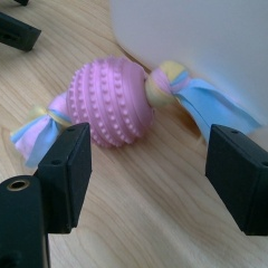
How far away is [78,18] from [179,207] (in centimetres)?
21.3

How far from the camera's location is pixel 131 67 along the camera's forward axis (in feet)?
0.465

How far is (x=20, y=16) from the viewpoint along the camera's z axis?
0.841 ft

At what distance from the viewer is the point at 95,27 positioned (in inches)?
9.63

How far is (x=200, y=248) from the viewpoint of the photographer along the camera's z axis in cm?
14.1

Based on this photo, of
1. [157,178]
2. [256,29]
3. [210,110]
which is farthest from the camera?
[157,178]

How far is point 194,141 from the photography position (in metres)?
0.178

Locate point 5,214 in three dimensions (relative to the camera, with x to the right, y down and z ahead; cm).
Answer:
(-3.1, 1.9, 5.7)

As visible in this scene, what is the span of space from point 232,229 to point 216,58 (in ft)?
0.334

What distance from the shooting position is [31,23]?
25.0 cm

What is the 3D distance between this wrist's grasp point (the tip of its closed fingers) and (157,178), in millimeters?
56

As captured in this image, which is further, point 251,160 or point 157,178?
point 157,178

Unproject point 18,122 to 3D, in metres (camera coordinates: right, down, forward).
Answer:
(-0.090, -0.009, 0.187)

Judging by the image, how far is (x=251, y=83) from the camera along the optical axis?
0.131 metres

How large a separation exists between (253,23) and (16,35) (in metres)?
0.183

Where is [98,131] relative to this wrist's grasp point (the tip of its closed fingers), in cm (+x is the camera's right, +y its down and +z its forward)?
(-2.7, -0.8, 3.2)

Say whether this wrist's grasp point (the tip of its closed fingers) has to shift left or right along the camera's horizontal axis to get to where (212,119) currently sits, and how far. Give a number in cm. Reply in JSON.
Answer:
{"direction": "right", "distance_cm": 3.8}

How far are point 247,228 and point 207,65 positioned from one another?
10.2 cm

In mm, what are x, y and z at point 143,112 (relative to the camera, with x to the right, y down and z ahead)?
(5, -13, 143)

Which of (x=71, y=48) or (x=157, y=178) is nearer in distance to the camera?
(x=157, y=178)

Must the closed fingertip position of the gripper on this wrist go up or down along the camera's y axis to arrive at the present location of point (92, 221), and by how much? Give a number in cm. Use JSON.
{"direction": "down", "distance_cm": 4.8}

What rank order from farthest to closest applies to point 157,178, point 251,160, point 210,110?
point 157,178
point 210,110
point 251,160

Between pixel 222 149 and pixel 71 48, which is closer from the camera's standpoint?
pixel 222 149

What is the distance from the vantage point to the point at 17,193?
0.063 metres

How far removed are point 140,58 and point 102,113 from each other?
85 mm

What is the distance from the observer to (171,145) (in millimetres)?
176

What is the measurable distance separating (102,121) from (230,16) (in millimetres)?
85
